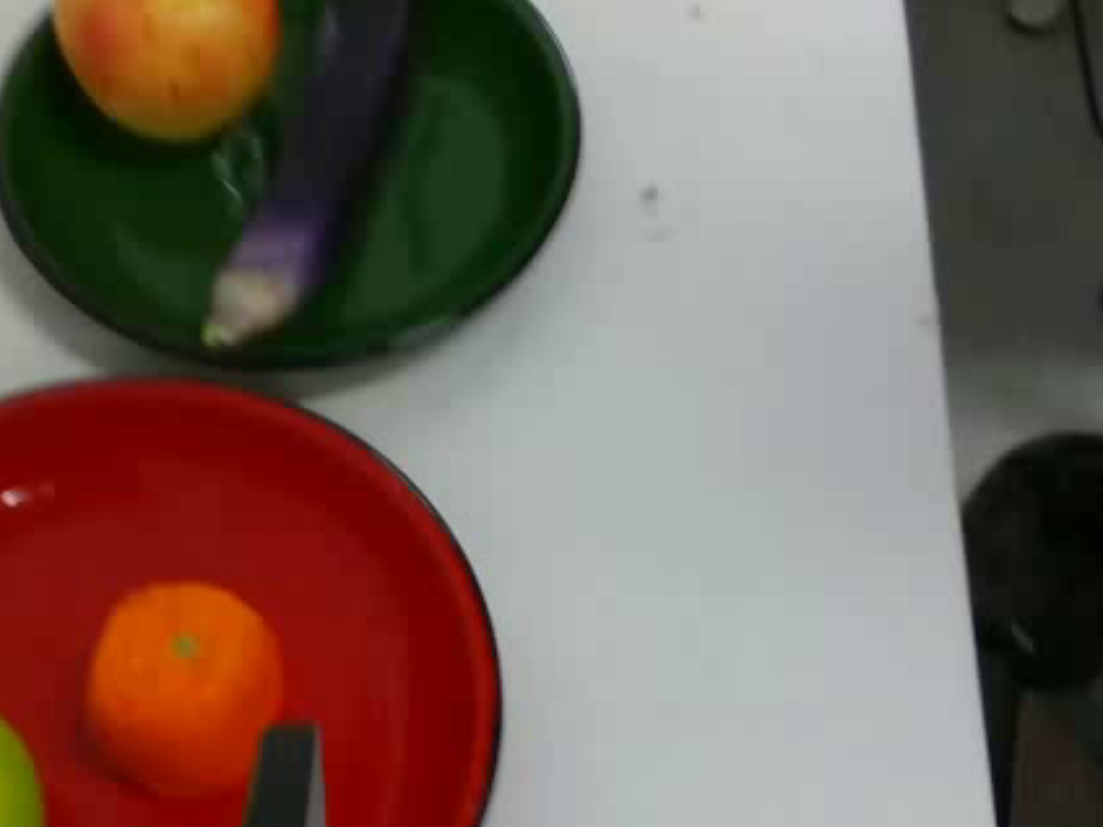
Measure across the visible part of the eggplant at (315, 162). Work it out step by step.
Real span: about 3.4 cm
Endpoints: (281, 149), (366, 183)
Span in pixels = sqrt((366 - 281)^2 + (183 - 149)^2) = 92 px
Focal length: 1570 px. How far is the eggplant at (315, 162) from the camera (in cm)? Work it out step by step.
Distance = focal length * real span / span in pixels = 1570 * 3.4 / 92 = 58.0 cm
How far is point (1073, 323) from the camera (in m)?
1.27
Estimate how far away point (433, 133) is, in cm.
62.4
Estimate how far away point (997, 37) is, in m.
1.42
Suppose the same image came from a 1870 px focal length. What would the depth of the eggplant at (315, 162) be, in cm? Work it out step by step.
Distance = focal length * real span / span in pixels = 1870 * 3.4 / 92 = 69.1 cm
